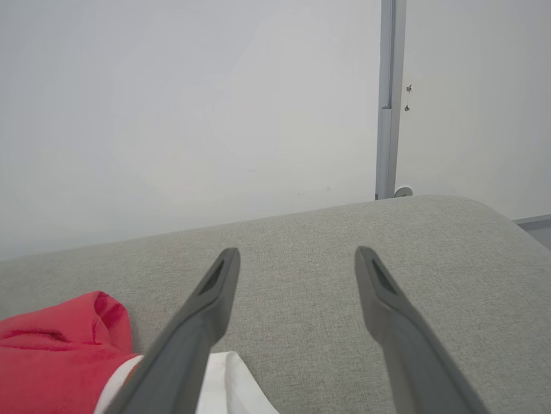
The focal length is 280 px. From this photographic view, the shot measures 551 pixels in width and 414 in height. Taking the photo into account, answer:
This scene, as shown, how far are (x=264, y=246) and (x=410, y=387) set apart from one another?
0.314 meters

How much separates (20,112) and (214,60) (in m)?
0.329

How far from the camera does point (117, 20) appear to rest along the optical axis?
41.8cm

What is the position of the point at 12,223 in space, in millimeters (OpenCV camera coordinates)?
(-523, 33, 574)

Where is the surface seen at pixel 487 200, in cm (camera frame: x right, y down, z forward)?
(55.7, -1.6, 71.2)

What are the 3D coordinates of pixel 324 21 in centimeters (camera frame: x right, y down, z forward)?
(7.7, -29.2, 43.9)

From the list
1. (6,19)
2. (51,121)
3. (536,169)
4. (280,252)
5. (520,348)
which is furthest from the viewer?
(536,169)

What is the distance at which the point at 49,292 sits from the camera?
0.358 m

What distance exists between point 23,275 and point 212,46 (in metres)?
0.434

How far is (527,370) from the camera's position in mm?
198

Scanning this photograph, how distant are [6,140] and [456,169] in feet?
2.983

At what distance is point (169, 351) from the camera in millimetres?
69

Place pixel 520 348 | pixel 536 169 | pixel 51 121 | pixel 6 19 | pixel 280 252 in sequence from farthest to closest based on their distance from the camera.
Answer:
pixel 536 169, pixel 51 121, pixel 6 19, pixel 280 252, pixel 520 348

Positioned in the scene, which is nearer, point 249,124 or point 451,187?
point 249,124

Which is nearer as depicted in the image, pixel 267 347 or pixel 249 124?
pixel 267 347

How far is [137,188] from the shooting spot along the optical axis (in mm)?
558

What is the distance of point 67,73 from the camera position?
0.446 metres

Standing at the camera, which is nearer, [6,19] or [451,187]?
[6,19]

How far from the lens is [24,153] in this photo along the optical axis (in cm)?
50.3

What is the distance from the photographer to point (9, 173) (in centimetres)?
51.9

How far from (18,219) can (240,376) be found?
0.604m

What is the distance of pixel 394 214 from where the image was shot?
0.404 metres

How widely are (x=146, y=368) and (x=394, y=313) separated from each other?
0.062 metres
